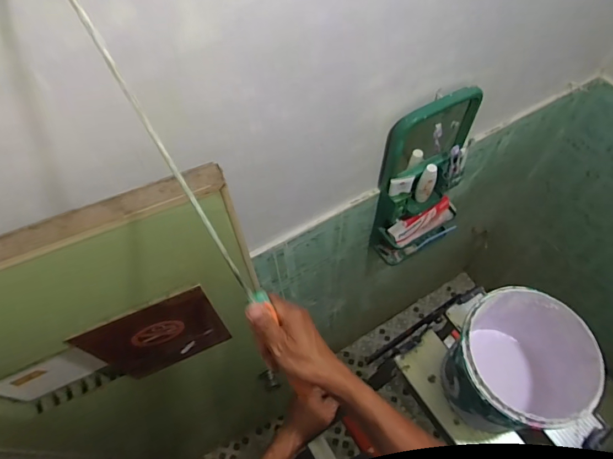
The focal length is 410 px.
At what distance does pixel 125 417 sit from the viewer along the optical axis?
2080 mm

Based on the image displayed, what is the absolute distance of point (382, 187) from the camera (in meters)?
1.07

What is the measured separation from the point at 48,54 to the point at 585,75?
1517 mm

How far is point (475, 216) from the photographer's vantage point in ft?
6.69

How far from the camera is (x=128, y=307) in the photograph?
661 millimetres

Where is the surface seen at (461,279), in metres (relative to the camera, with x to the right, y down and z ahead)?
(1.018, 0.327, 2.632)

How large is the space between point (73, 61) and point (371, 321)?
2.19 m

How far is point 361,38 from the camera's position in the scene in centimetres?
67.7

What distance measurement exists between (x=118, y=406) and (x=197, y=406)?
1.204 ft

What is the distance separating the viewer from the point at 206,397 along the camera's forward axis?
86.50 inches

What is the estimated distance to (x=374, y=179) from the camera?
104.5 cm

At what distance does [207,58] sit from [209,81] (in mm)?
35

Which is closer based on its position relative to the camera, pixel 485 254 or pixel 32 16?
pixel 32 16

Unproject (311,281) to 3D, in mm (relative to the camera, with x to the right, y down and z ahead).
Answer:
(21, 170, 1343)

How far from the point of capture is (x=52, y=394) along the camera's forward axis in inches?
35.54

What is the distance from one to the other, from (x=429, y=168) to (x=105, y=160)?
0.77 m

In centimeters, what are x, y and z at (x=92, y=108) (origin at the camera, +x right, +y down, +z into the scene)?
(-25.6, -14.7, 51.8)

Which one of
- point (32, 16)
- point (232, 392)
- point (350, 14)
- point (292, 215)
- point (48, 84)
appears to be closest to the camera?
point (32, 16)

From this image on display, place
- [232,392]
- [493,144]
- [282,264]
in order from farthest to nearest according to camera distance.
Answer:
[232,392], [493,144], [282,264]

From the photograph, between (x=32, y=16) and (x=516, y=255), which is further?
(x=516, y=255)

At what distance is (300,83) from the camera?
68.9 cm

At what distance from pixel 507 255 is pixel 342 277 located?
3.553 ft

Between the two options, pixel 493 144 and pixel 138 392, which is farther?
pixel 138 392
